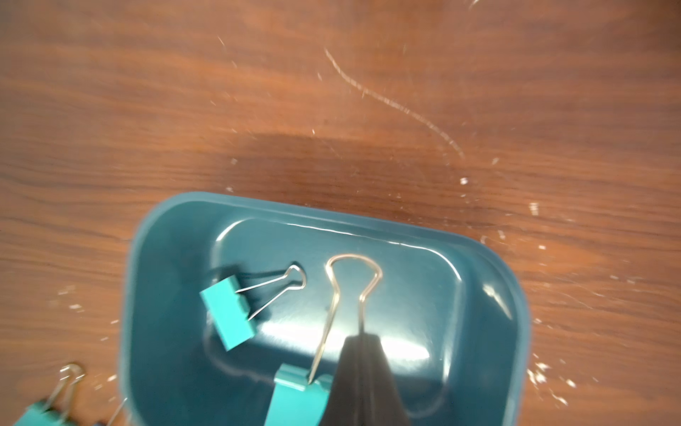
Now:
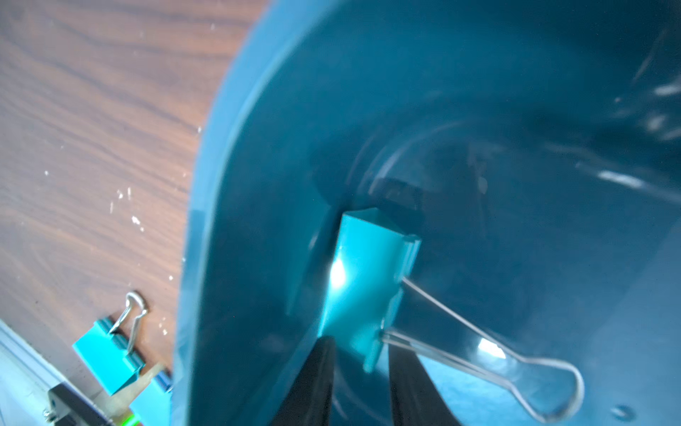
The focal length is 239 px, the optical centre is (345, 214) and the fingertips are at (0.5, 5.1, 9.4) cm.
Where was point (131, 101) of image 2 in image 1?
[75, 232]
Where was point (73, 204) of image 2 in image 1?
[14, 312]
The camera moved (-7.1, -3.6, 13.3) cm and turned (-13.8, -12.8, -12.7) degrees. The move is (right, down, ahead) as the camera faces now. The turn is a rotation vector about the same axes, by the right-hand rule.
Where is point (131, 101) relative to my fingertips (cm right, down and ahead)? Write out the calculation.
In image 1: (75, 232)
Lens distortion: small
Without the rotation = (75, 232) rotated by (13.8, 12.8, 12.7) degrees = (174, 131)
Parallax in x = 174 - 131 = 43 px
Pixels from centre = 174 - 345 = -171 px
Depth = (focal length × move right - pixels from centre × move ahead) / parallax = (239 × (-7.1) - (-171) × 13.3) / 43 = (-1696.9 - (-2274.3)) / 43 = 577.4 / 43 = 13.4 cm
Right of the camera ≈ -12.1 cm
Down from the camera ≈ -5.8 cm
Offset = (right, down, depth) - fingertips = (-12.1, -5.8, 13.4) - (0.5, 5.1, 9.4) = (-12.6, -10.9, 4.0) cm
Would the fingertips close on that exact spot? no
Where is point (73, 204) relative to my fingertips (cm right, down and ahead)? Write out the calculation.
In image 1: (14, 312)
Lens distortion: small
Without the rotation = (14, 312) rotated by (13.8, 12.8, 12.7) degrees = (136, 185)
Parallax in x = 136 - 73 = 63 px
Pixels from centre = 136 - 345 = -209 px
Depth = (focal length × move right - pixels from centre × move ahead) / parallax = (239 × (-7.1) - (-209) × 13.3) / 63 = (-1696.9 - (-2779.7)) / 63 = 1082.8 / 63 = 17.2 cm
Right of the camera = (x - centre x) × depth / focal length = (73 - 345) × 17.2 / 239 = -19.6 cm
Down from the camera = (y - centre y) × depth / focal length = (204 - 214) × 17.2 / 239 = -0.7 cm
Offset = (right, down, depth) - fingertips = (-19.6, -0.7, 17.2) - (0.5, 5.1, 9.4) = (-20.1, -5.8, 7.8) cm
Would the fingertips close on that exact spot? no
